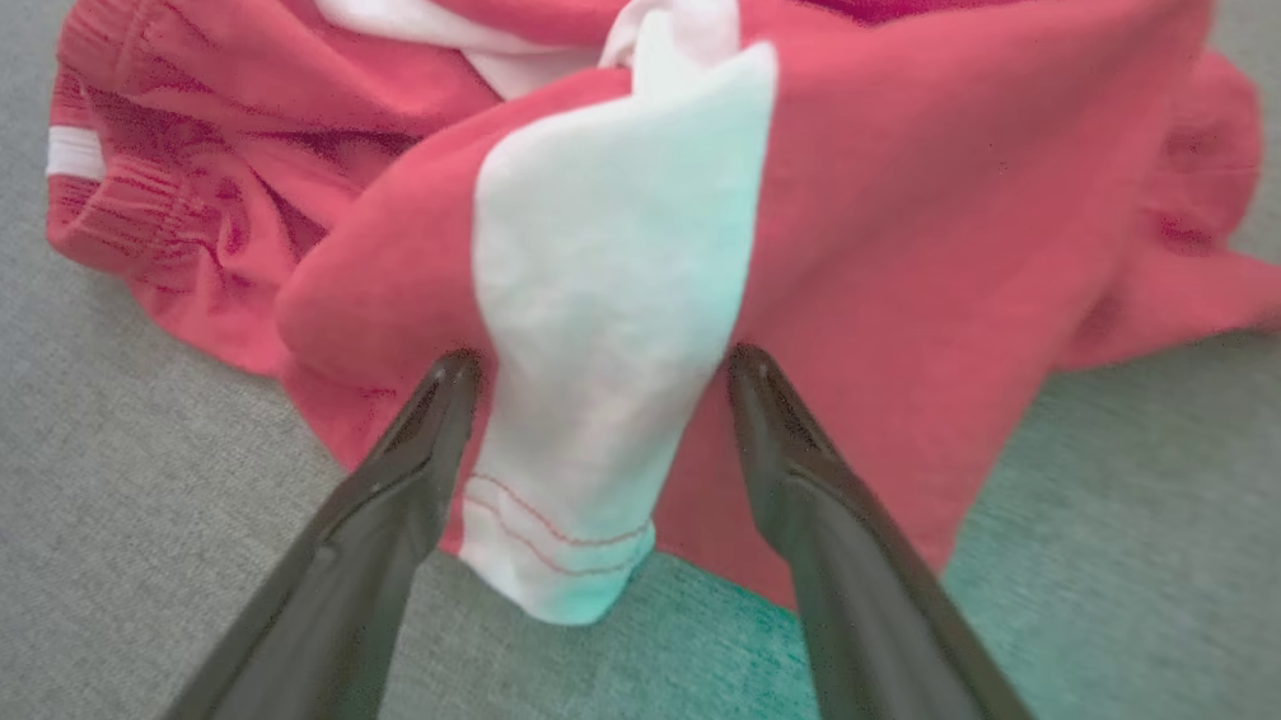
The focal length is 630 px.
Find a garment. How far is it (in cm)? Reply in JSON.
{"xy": [859, 126], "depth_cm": 8.9}
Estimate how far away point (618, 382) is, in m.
0.093
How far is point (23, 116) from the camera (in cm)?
19.8
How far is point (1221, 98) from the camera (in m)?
0.123
